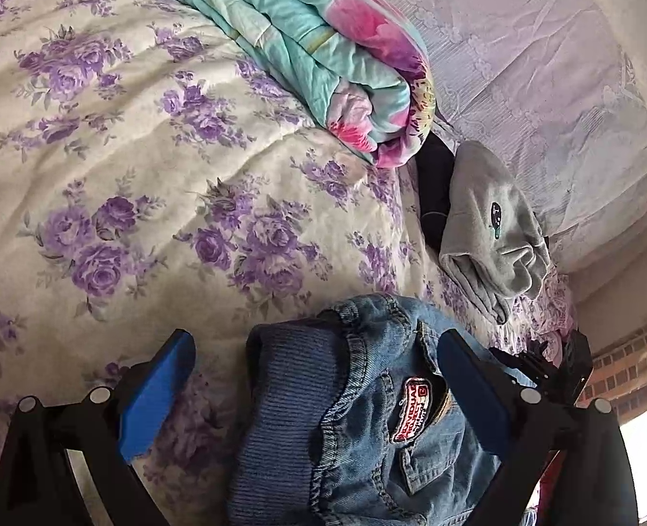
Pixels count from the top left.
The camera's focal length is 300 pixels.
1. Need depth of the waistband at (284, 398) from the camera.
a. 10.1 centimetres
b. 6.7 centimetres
a. 10.1 centimetres
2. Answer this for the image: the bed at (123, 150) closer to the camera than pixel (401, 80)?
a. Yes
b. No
a. Yes
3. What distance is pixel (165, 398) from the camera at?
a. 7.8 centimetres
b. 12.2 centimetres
a. 7.8 centimetres
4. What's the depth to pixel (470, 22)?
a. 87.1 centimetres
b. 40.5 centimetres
b. 40.5 centimetres
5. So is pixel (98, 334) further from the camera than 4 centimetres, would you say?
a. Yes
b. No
a. Yes
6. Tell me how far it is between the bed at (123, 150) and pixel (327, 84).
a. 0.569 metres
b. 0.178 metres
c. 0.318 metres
b. 0.178 metres
